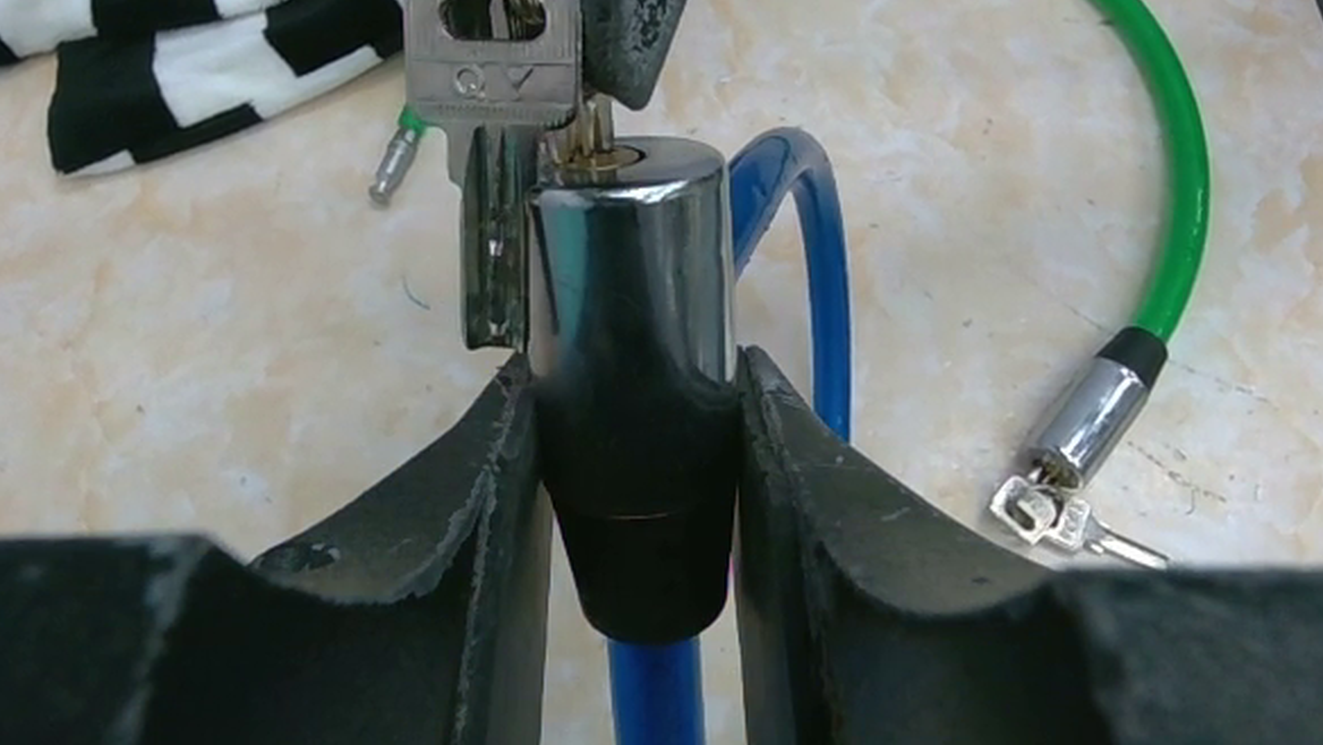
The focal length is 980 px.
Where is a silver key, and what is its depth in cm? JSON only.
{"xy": [1047, 517], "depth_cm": 30.5}
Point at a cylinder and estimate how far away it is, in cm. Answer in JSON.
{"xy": [633, 338], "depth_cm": 10.5}
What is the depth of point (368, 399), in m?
0.354
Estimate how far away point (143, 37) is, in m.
0.450
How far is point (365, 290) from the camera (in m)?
0.378
